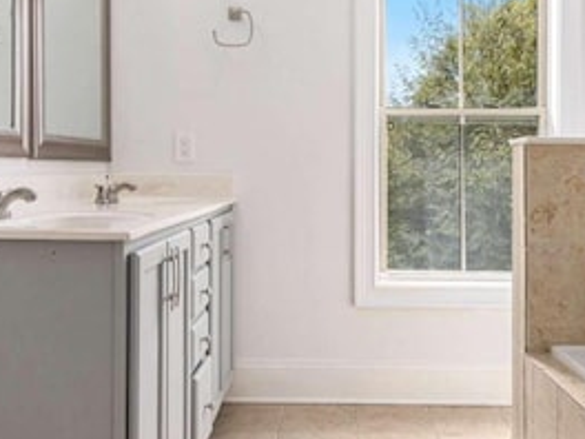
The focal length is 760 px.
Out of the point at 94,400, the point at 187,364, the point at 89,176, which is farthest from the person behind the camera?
the point at 89,176

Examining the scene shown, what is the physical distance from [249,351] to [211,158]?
0.83m

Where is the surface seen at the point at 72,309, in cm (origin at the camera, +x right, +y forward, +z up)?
(-44, 154, -18)

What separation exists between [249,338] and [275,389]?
0.79 feet

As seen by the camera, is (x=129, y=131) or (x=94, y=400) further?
(x=129, y=131)

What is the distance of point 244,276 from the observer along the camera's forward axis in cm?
322

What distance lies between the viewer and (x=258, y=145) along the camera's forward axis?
3.20 metres

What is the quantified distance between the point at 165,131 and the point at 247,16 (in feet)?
1.95

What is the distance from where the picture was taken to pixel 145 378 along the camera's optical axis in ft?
5.44

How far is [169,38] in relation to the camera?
10.5ft

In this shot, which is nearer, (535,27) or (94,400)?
(94,400)

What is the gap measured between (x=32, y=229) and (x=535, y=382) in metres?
1.35

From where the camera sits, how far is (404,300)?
319cm

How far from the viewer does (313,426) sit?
2.93 meters

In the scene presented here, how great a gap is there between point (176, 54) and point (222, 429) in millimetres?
1535

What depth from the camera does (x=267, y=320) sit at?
3224 millimetres

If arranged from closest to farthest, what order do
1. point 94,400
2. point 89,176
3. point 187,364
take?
point 94,400
point 187,364
point 89,176

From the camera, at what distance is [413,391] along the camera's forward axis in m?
3.20

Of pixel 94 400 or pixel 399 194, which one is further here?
pixel 399 194

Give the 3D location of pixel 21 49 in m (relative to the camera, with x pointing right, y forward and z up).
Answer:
(-0.81, 2.28, 0.51)

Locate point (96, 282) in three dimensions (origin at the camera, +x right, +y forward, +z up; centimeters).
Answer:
(-39, 154, -13)

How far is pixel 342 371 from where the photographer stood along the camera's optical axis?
10.5ft

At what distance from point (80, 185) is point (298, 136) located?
2.96ft
